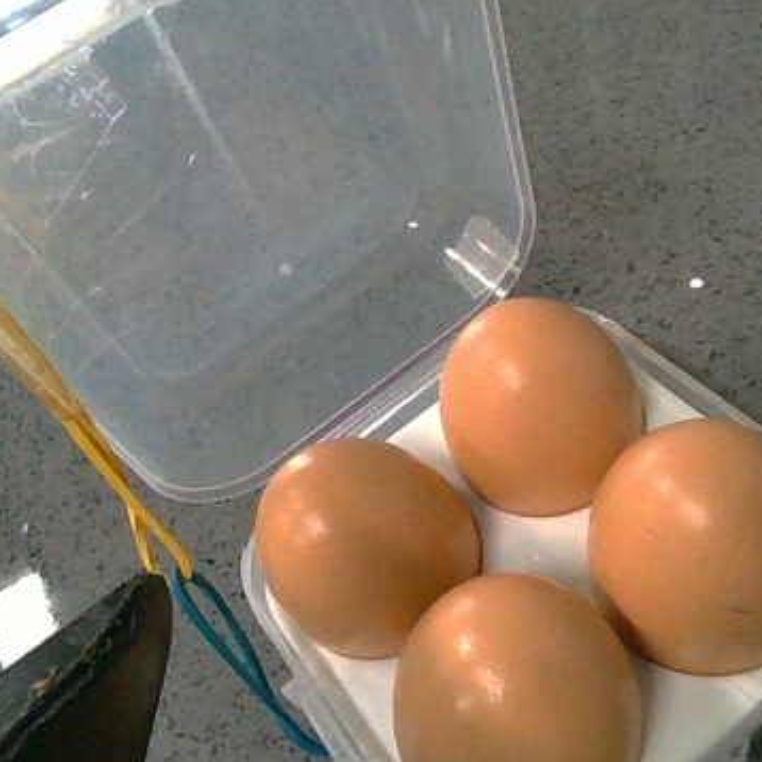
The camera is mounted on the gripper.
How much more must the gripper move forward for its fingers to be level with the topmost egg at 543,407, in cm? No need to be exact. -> Around 8 centimetres.
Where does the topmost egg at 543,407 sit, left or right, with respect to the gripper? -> Right.
